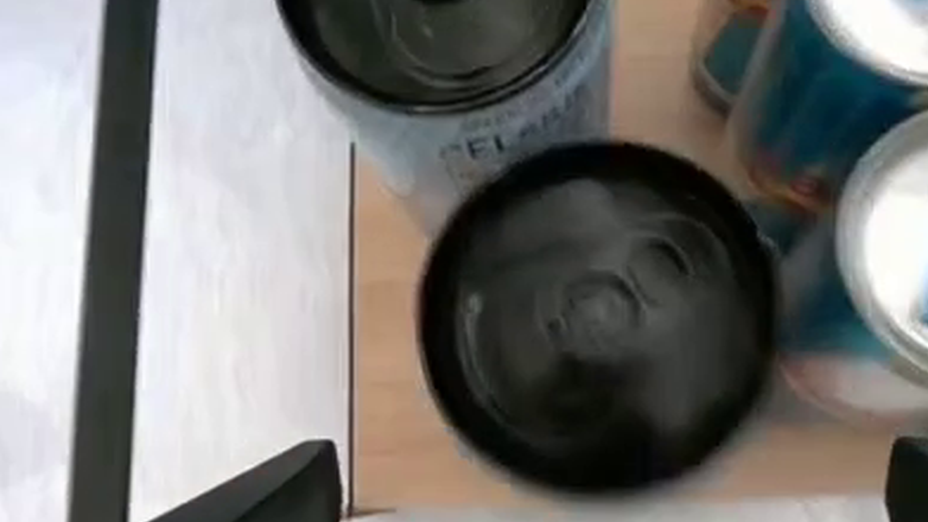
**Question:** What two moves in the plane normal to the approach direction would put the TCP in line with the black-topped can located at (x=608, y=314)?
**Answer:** left: 0.1 cm, up: 2.1 cm

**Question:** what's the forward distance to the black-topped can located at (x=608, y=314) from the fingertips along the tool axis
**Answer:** ~1.5 cm

